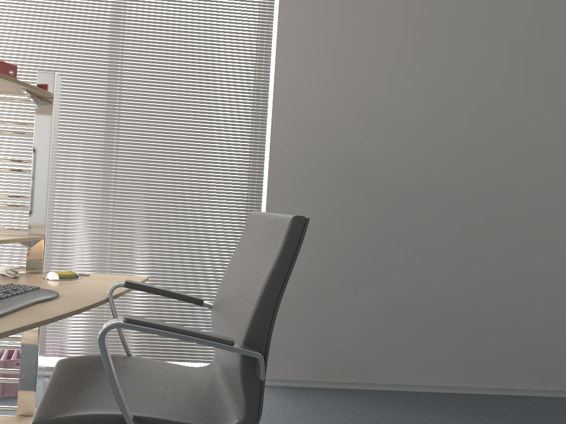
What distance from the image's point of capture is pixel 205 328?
3.00 m

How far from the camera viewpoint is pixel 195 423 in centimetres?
124

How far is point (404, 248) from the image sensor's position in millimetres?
3005

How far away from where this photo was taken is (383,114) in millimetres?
2989

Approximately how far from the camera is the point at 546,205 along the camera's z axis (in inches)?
121

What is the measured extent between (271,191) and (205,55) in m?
0.92

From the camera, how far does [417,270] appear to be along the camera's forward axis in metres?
3.01

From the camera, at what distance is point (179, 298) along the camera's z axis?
1.68 meters

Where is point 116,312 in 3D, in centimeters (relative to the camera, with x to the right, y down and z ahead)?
(-55, 33, 163)

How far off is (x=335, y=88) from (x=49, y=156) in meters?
1.67

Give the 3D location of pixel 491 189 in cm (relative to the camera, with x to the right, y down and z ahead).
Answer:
(129, -14, 304)

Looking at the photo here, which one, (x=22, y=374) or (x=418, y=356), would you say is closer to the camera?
(x=22, y=374)

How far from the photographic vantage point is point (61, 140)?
2.93 meters

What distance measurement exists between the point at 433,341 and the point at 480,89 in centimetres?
158

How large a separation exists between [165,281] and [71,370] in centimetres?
153

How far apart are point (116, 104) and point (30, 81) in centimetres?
51

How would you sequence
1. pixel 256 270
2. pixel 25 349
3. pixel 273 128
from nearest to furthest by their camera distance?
pixel 256 270, pixel 25 349, pixel 273 128

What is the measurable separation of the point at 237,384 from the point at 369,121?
6.73 feet

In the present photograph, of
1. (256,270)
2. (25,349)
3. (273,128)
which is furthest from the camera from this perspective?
(273,128)

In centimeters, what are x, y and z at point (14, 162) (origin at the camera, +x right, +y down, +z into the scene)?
(-112, -21, 204)

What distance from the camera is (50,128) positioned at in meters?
2.03

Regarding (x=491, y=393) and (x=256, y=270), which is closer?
(x=256, y=270)

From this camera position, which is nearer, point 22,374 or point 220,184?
point 22,374
